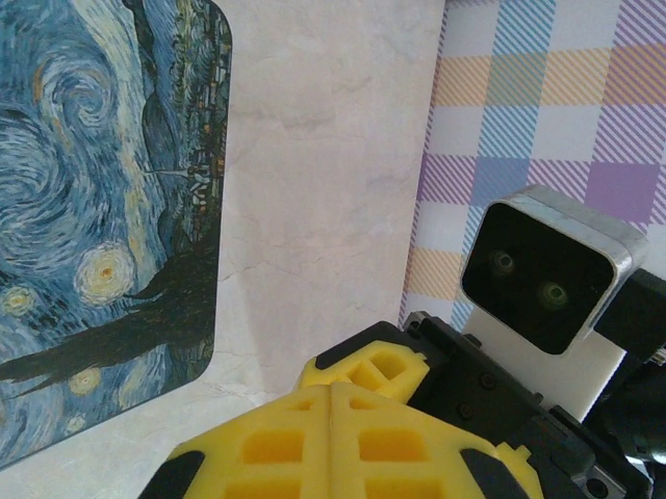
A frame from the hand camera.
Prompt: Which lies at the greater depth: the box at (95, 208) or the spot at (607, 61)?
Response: spot at (607, 61)

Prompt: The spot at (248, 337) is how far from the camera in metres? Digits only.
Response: 0.355

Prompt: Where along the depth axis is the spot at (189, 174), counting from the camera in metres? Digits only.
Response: 0.177

